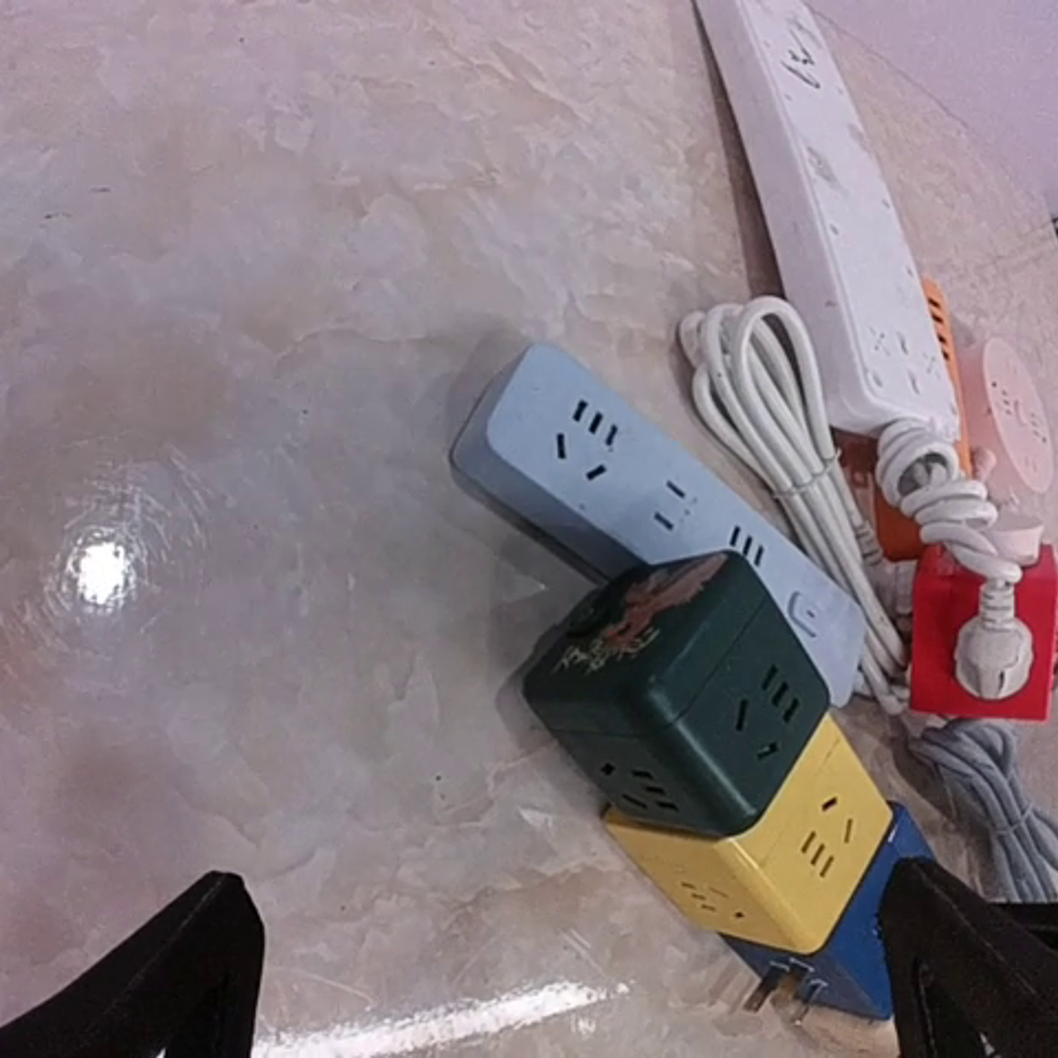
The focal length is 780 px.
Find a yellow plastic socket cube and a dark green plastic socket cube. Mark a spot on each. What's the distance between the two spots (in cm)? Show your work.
Yellow plastic socket cube: at (779, 882), depth ≈ 20.1 cm
Dark green plastic socket cube: at (679, 688), depth ≈ 18.0 cm
Offset in the image plane ≈ 7.2 cm
Depth offset = 20.1 - 18.0 = 2.1 cm
Straight-line distance = √(offset in the image plane² + depth offset²) = √(7.2² + 2.1²) = 7.5 cm
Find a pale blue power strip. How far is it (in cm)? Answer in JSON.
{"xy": [552, 441], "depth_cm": 22.6}
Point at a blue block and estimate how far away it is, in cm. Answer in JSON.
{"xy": [847, 975], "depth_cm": 21.8}
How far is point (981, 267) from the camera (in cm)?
51.1
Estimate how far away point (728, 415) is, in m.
0.293
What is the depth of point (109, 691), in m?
0.173
